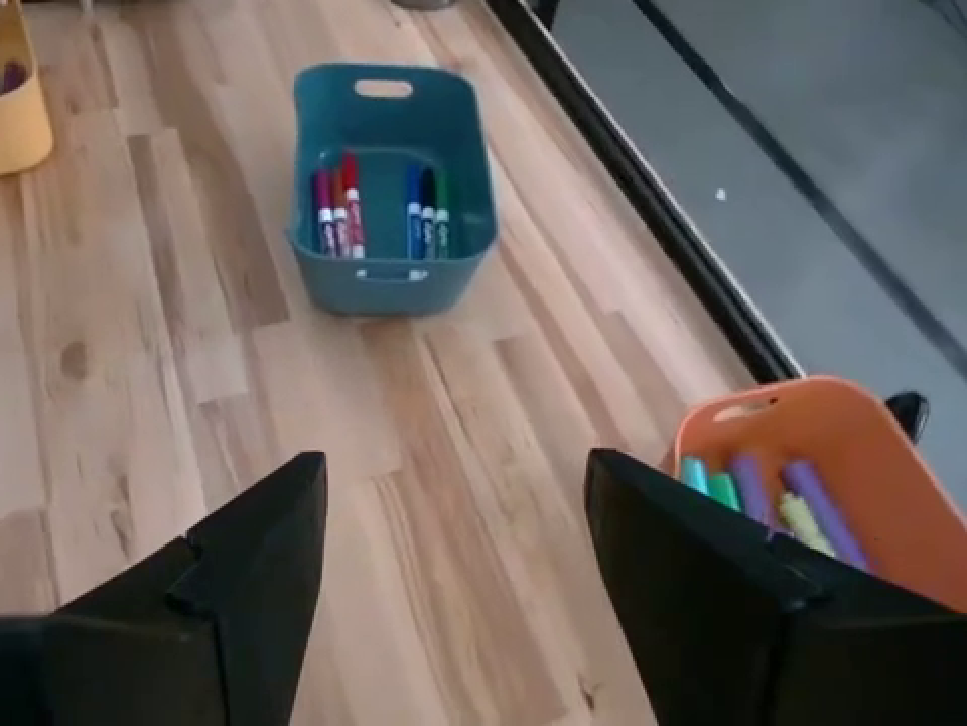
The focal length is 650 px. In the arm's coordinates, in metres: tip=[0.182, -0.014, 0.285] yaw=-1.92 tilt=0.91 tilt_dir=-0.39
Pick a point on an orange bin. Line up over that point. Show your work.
Orange bin: at (841, 497)
Spot straight below the gripper: (395, 675)
Gap right in the picture ≈ 0.292 m
Gap up in the picture ≈ 0.105 m
Picture right, in the arm's axes = (cos(yaw), sin(yaw)) = (cos(-1.92), sin(-1.92)) = (-0.342, -0.940)
Picture up, in the arm's axes = (-sin(yaw), cos(yaw)) = (0.940, -0.342)
Move = gap right × picture right + gap up × picture up = 0.292 × (-0.342, -0.940) + 0.105 × (0.940, -0.342) = (-0.001, -0.310) m
Target = tip + move = (0.182, -0.014) + (-0.001, -0.310) = (0.181, -0.324) m
Distance to move = √((-0.001)² + (-0.310)²) = 0.310 m
Lined up before the move (within 0.02 m)? 0.310 ≥ 0.02, so no
